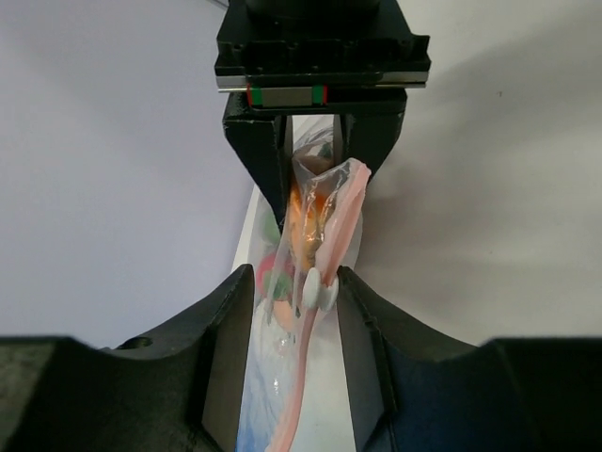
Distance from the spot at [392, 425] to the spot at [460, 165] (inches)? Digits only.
9.8
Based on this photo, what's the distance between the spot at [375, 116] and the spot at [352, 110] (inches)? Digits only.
0.4
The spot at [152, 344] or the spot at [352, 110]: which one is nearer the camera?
spot at [152, 344]
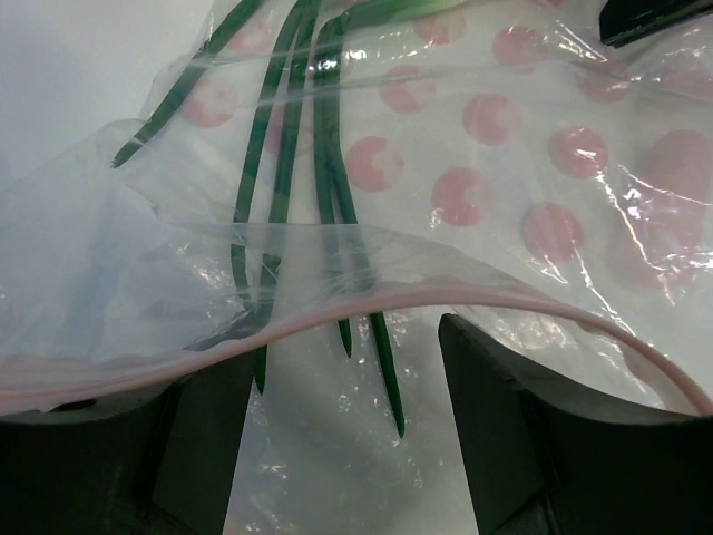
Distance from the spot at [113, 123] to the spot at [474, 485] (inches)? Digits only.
7.9
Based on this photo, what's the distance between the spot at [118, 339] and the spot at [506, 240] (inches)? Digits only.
6.6
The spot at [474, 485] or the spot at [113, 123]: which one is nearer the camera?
spot at [474, 485]
